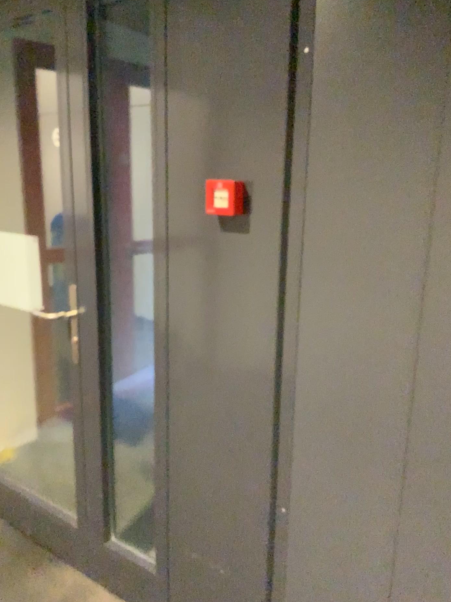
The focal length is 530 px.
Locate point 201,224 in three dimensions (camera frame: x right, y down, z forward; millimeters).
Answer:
(-65, -210, 1435)

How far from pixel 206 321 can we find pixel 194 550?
77 cm

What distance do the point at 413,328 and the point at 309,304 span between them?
26 cm

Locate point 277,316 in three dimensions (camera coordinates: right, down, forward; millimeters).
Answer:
(133, 40, 1349)

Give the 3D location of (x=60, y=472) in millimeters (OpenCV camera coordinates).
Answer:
(-808, 840, 2599)

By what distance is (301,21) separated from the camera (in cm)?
117

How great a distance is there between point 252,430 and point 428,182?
0.79 metres

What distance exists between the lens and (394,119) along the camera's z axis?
1.11 meters

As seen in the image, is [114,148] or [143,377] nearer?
[114,148]

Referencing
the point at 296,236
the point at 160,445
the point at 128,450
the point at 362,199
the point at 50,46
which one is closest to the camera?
the point at 362,199

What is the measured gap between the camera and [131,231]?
3.39 metres

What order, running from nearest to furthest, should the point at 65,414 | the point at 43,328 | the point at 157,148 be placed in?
the point at 157,148, the point at 43,328, the point at 65,414

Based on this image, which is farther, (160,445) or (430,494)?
(160,445)

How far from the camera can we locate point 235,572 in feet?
5.27

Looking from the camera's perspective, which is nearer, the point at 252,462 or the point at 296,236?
the point at 296,236

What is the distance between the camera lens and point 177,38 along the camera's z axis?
1.37m

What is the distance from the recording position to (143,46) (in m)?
2.95

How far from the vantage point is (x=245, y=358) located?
143 cm

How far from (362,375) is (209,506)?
68 centimetres

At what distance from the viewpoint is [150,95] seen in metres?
1.47

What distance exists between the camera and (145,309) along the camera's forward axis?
3.55m

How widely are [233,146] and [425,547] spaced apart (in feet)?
3.54

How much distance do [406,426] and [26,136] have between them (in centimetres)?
240
